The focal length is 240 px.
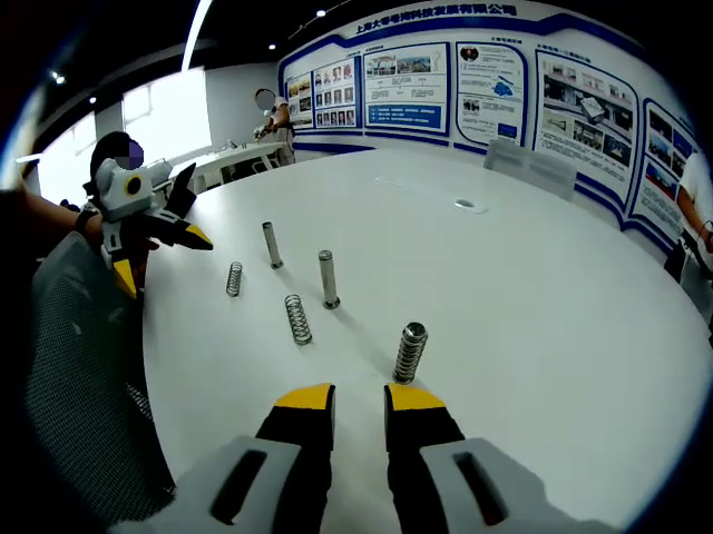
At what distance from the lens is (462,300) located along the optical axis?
0.229 metres

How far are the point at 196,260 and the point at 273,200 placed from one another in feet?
0.788

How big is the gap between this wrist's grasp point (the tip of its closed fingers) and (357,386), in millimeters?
41

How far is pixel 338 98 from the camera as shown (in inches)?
104.72

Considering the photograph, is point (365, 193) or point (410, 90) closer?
point (365, 193)

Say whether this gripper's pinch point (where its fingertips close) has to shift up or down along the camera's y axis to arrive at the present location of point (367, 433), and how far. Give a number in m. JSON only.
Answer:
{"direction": "down", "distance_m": 0.044}

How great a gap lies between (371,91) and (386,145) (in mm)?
750

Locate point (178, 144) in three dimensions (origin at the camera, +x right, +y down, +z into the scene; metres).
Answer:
(-3.281, -2.352, 2.764)

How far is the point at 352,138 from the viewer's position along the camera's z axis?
2.873 meters

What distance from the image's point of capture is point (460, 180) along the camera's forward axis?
0.624 metres

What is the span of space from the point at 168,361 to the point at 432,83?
264.6cm

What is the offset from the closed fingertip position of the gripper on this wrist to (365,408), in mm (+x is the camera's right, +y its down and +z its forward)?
(-1, 33, 20)

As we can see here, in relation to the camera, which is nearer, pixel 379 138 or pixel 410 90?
pixel 410 90

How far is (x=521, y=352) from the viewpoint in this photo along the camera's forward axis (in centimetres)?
17.2

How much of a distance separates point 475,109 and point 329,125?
7.518ft

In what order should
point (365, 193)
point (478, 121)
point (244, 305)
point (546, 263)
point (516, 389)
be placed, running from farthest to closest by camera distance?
1. point (478, 121)
2. point (365, 193)
3. point (546, 263)
4. point (244, 305)
5. point (516, 389)

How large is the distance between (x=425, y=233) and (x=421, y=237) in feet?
0.057

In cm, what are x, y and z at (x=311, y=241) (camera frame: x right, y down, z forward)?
(-7.1, -4.6, 32.8)

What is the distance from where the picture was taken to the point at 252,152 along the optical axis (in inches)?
72.01

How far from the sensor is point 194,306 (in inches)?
8.75

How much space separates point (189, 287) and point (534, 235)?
1.888 ft

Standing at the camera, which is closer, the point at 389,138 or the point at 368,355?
the point at 368,355

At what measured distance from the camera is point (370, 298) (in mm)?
235

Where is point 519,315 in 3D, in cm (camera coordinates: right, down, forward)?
(17.0, 4.4, 20.8)

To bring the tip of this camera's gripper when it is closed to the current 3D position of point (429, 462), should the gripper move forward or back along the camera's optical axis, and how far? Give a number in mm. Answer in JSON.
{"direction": "back", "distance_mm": 76}

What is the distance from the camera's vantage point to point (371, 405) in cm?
14.8

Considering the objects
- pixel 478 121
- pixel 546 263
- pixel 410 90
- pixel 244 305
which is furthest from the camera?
pixel 410 90
